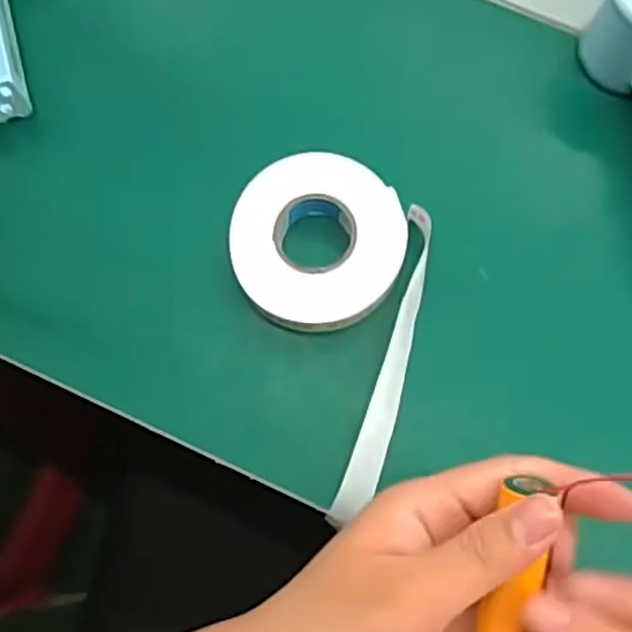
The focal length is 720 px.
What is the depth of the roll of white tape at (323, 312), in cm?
36.7
